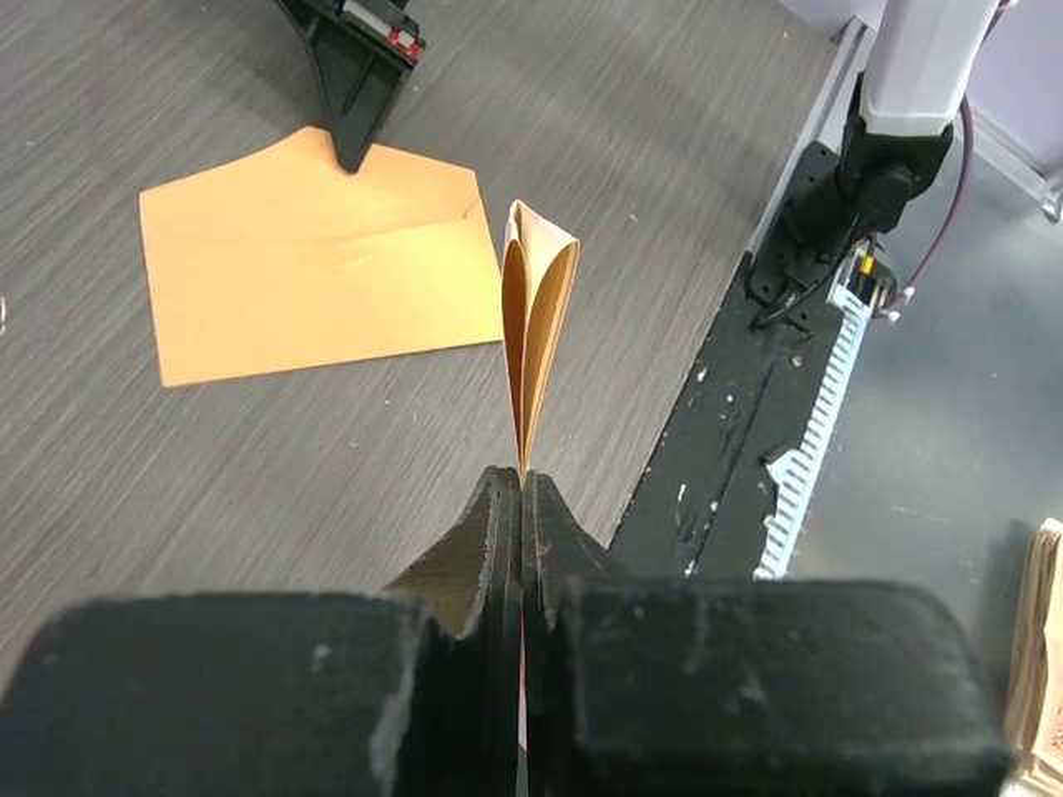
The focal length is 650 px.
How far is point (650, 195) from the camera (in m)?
0.533
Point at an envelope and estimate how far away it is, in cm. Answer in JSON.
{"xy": [289, 261], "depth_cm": 41.7}
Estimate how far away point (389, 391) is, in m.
0.414
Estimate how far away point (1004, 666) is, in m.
0.501
